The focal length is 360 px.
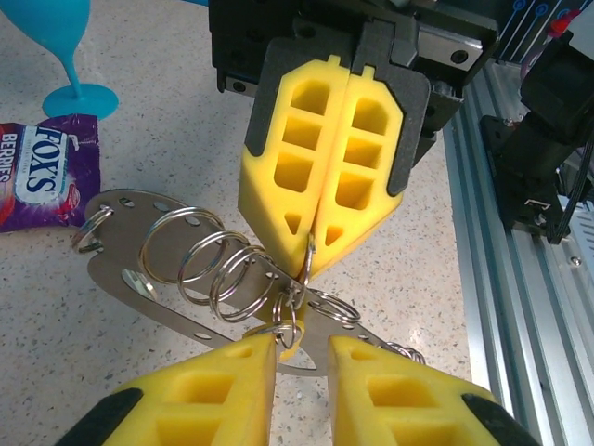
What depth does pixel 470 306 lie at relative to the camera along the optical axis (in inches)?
12.38

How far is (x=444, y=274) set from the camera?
328mm

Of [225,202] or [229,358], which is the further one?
[225,202]

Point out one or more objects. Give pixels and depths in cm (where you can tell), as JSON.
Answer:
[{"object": "aluminium rail", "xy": [520, 307], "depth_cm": 31.9}, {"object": "keyring", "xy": [200, 265]}]

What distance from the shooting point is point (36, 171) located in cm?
29.3

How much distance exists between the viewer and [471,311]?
311 millimetres

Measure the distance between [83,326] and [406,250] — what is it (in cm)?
27.2

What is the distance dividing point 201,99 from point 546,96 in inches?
14.64

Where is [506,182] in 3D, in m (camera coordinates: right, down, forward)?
(0.240, -0.046, 0.410)

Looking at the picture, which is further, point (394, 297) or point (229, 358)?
point (394, 297)

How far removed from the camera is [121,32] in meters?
0.510

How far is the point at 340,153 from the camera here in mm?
107

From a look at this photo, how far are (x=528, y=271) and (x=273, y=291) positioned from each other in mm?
322

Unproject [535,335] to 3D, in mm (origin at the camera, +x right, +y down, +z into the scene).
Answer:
(202, 96, 304)

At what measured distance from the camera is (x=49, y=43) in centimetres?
33.2

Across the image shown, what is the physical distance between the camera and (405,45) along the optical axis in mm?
112

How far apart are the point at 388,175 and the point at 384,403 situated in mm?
63

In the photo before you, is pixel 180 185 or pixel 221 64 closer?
pixel 221 64
